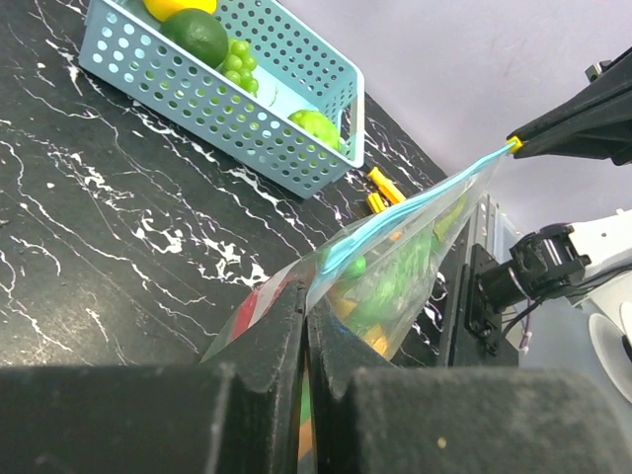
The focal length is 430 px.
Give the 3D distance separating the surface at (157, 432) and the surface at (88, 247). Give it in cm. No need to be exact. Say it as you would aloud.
Thirty-three centimetres.
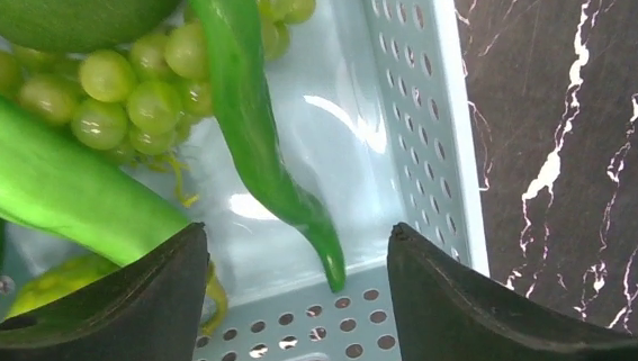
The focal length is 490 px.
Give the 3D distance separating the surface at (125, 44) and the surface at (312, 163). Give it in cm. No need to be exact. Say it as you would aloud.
Ten centimetres.
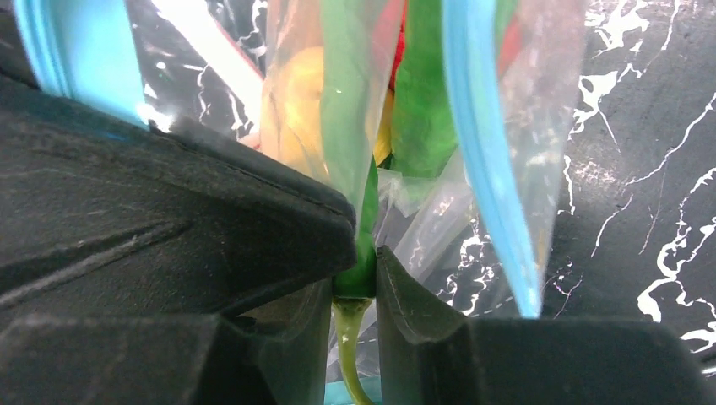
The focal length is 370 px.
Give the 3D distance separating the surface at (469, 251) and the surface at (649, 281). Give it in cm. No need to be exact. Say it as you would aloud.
Thirteen centimetres.
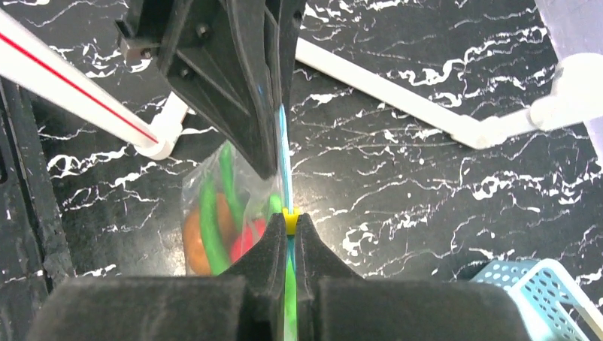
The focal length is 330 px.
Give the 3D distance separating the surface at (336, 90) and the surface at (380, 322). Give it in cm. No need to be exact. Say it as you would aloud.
Forty-two centimetres.
